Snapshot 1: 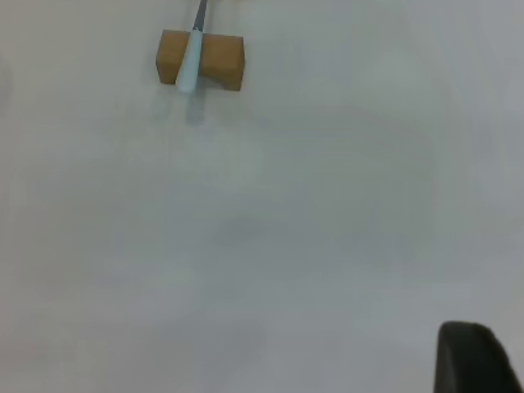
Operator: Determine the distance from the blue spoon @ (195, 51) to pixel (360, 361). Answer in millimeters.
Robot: I'd say 228 millimeters.
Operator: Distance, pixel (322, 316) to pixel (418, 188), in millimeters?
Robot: That's roughly 107 millimeters.
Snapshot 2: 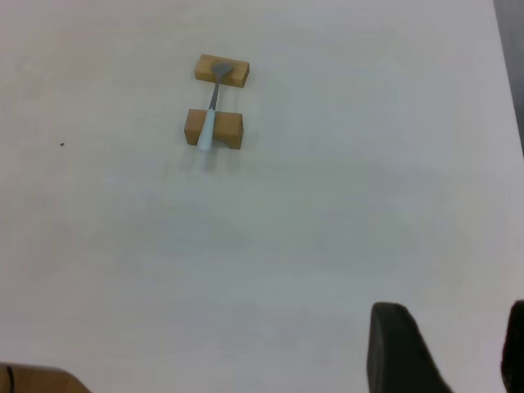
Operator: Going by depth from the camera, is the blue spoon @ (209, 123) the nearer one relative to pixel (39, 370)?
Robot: no
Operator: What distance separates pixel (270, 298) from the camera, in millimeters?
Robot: 444 millimeters from the camera.
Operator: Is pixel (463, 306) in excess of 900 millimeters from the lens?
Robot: no
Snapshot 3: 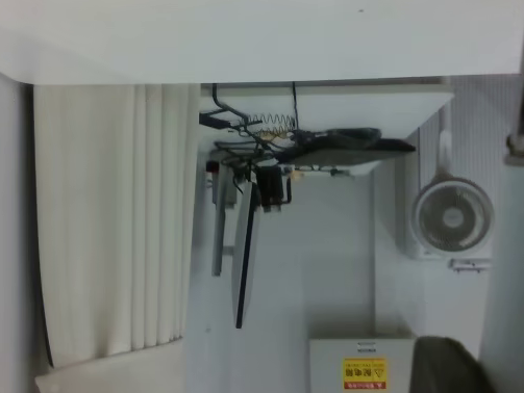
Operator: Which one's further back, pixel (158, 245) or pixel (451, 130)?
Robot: Looks like pixel (451, 130).
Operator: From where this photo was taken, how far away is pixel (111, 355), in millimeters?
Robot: Its depth is about 688 millimeters.
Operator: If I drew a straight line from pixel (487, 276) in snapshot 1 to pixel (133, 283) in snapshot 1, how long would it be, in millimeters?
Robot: Best guess: 214 millimeters.
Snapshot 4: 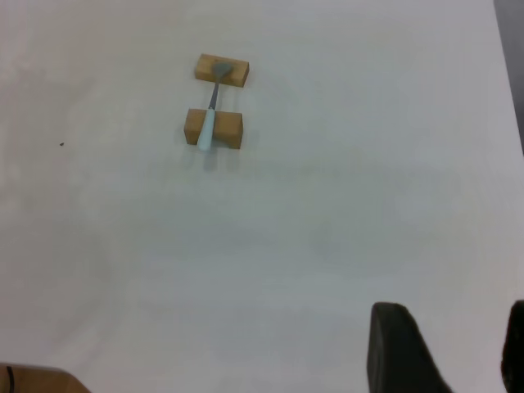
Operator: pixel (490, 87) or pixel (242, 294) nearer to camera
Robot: Going with pixel (242, 294).
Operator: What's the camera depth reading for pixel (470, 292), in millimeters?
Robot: 448 millimeters, roughly.
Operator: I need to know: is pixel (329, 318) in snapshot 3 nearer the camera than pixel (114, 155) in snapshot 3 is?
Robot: no
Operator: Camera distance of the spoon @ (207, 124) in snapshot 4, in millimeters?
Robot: 506 millimeters, roughly.
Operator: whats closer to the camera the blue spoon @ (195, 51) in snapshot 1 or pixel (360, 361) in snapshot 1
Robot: pixel (360, 361) in snapshot 1
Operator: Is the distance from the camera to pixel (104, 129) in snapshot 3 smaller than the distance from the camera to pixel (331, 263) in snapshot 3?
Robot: yes
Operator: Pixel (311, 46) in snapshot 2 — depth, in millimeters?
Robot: Looks like 593 millimeters.
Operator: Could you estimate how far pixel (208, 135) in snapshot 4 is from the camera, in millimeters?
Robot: The camera is 502 millimeters from pixel (208, 135) in snapshot 4.
